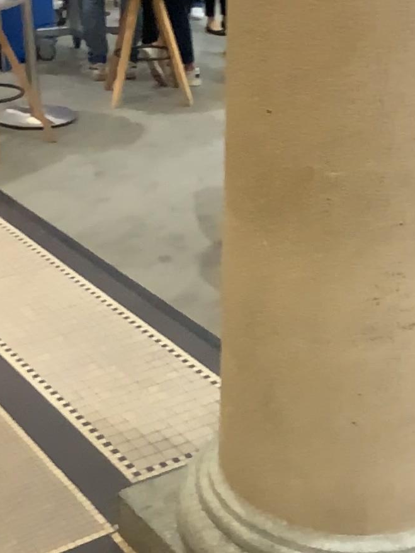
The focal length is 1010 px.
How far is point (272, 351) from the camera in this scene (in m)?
1.79

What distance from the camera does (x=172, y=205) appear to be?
429 cm

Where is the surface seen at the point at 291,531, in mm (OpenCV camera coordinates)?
(158, 483, 1887)

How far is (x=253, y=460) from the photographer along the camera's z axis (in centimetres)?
191

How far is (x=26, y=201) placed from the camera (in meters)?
4.36

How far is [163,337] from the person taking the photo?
10.4 feet

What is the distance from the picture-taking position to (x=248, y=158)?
170 cm

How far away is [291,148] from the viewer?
5.31ft

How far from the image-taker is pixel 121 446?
2.61 m

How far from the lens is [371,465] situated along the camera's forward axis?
5.88 ft
